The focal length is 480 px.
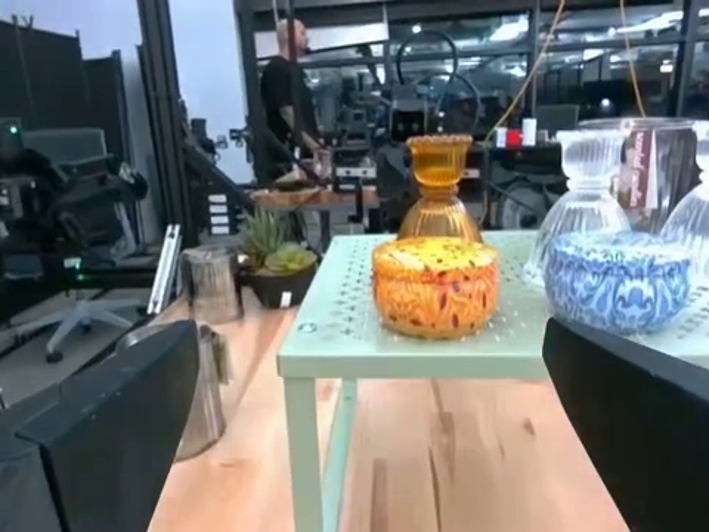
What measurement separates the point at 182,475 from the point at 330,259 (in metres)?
0.200

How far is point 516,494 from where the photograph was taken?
12.88 inches

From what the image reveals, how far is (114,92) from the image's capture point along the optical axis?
337.2cm

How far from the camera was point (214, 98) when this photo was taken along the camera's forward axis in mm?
2854

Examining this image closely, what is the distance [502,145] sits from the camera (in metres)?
3.079

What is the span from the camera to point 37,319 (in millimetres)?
2507

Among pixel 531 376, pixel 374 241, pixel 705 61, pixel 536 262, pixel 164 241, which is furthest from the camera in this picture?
pixel 705 61

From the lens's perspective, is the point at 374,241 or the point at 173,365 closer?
the point at 173,365

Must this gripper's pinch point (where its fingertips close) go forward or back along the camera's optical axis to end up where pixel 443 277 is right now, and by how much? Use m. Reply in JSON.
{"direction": "forward", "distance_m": 0.099}

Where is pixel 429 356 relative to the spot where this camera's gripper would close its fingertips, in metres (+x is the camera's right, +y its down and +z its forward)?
(0.024, 0.021, 0.102)

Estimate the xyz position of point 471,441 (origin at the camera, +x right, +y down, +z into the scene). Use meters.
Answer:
(0.094, 0.140, 0.382)

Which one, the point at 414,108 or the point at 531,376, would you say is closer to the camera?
the point at 531,376

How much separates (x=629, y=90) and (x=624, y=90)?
3.9 cm

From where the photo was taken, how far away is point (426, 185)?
0.963 ft

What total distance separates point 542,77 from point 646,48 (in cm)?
70.0

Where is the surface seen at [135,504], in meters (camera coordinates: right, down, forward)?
(-0.036, 0.039, 0.076)

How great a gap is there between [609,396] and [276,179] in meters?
1.859

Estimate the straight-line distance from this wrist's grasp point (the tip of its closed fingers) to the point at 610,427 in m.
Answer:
0.045

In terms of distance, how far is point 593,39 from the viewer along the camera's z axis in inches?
131.56

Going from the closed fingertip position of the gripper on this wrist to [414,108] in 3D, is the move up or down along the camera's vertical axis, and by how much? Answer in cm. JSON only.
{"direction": "up", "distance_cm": 20.8}

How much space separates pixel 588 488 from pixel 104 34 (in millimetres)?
3665

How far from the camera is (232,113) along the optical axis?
2773 millimetres

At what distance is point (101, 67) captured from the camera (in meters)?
3.239

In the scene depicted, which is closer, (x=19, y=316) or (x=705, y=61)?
(x=19, y=316)

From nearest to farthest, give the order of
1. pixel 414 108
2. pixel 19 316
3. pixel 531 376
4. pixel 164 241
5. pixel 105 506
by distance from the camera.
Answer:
pixel 105 506 → pixel 531 376 → pixel 414 108 → pixel 164 241 → pixel 19 316

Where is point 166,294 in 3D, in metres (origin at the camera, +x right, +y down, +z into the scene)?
(-0.273, 0.042, 0.684)
